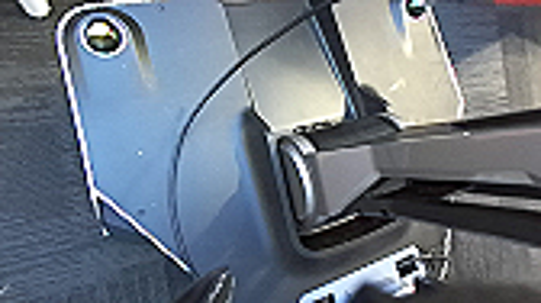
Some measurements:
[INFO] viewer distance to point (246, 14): 45.4 centimetres
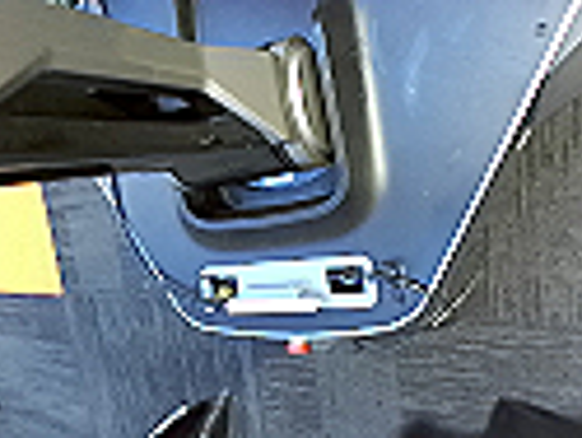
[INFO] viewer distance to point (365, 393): 77.9 centimetres
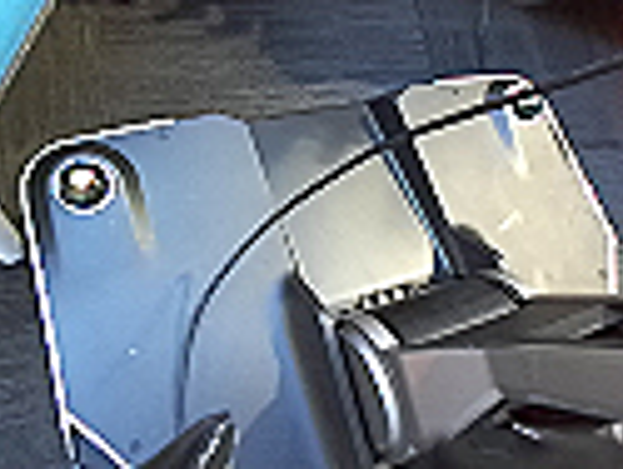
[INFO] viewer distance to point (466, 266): 51.3 centimetres
